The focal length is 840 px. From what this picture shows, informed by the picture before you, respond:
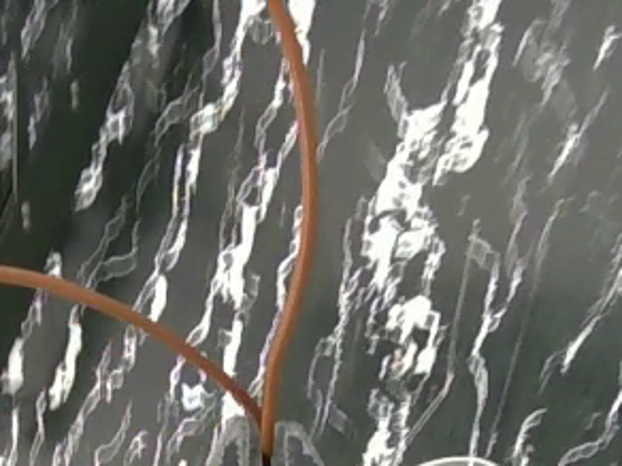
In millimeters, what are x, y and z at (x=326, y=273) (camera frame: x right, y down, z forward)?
(10, 26, 524)

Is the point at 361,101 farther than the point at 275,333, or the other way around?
the point at 361,101

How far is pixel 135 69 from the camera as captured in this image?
2.176 feet

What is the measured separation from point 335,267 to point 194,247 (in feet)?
0.35

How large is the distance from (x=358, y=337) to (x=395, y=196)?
9.2cm

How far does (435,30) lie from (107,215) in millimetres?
264

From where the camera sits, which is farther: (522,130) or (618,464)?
(522,130)

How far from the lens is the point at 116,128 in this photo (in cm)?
64.6

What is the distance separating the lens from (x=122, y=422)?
1.765 feet

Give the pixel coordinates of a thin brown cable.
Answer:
(307, 130)

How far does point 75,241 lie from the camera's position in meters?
0.62

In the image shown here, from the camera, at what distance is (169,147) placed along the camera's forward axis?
61.8 cm

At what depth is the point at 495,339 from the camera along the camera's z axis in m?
0.47

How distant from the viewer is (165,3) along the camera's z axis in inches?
26.70

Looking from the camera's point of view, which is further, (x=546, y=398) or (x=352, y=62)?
(x=352, y=62)

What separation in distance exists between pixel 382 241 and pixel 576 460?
6.82 inches

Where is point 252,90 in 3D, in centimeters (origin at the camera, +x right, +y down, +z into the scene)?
(-4.2, -10.0, 60.8)

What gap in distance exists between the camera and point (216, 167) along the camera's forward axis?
0.59 meters
